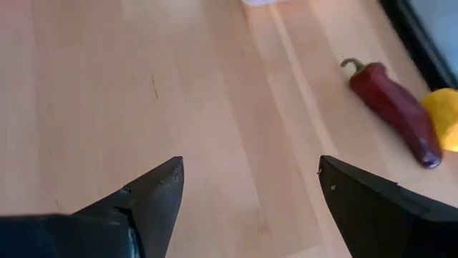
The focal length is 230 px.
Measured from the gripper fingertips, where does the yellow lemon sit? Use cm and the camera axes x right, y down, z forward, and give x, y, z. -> (20.4, -4.3, 12.6)
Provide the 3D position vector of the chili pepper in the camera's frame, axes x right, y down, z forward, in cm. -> (16.2, -3.1, 23.5)
